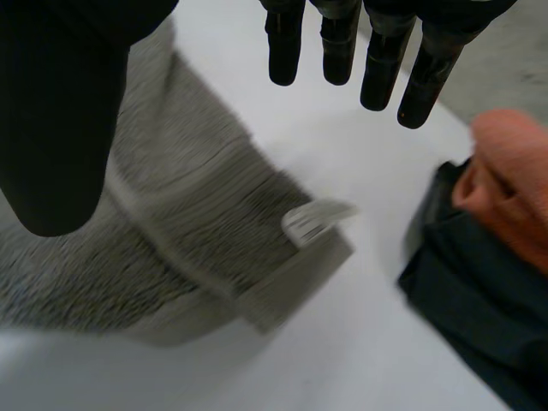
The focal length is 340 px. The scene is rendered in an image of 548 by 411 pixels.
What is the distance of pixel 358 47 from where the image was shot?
0.556m

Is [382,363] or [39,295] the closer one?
[39,295]

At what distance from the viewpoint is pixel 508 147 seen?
0.215 m

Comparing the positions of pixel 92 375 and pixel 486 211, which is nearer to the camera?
pixel 92 375

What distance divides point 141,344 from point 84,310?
0.093 ft

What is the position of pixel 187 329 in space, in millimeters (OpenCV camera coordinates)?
(-39, 59, 158)

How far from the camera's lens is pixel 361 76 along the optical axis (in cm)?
47.0

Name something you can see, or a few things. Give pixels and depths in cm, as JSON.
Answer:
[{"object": "dark cloth", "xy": [462, 300], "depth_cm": 21.6}]

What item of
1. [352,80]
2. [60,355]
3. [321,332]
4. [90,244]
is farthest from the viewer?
[352,80]

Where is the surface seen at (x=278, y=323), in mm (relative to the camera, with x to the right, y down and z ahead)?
(4, 65, 182)

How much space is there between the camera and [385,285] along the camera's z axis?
0.239 m

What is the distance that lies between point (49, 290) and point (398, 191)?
290 mm

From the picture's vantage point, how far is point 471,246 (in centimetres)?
21.2

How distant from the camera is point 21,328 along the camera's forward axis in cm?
13.0

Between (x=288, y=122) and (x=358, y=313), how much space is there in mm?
177

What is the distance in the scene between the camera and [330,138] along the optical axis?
0.327 m

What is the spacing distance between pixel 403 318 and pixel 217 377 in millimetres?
137

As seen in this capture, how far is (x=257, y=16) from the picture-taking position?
16.76 inches
